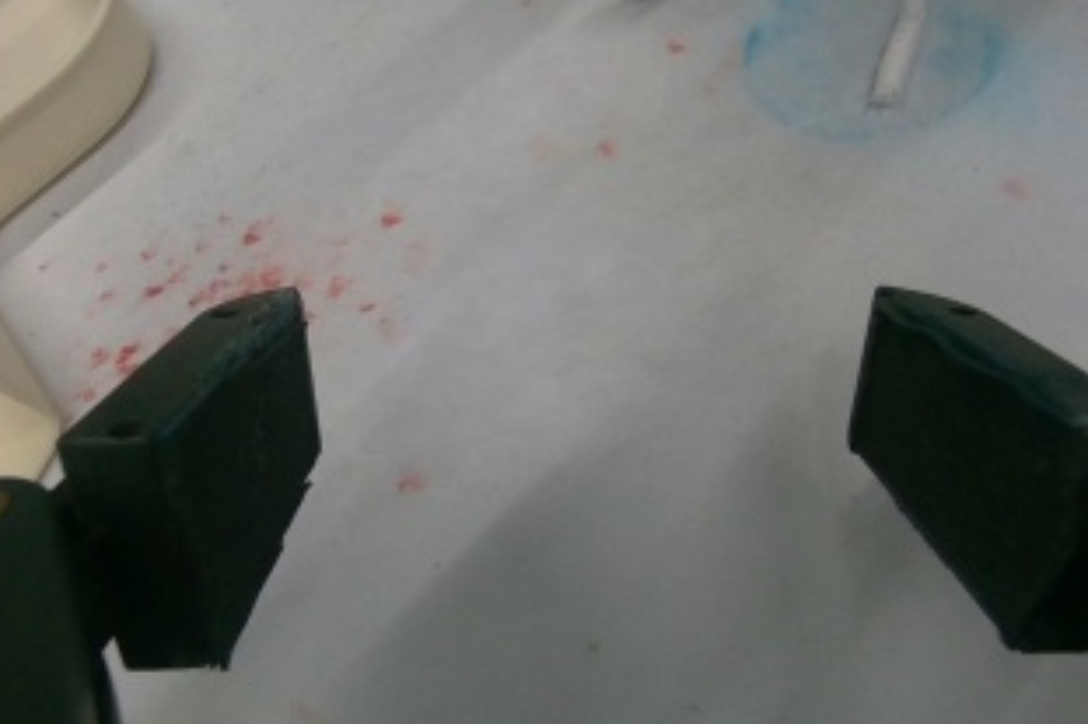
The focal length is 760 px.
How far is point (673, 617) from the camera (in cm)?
10.7
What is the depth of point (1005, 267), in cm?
11.8
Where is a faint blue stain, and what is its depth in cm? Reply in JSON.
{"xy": [816, 43], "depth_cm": 14.8}
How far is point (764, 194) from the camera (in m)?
0.14
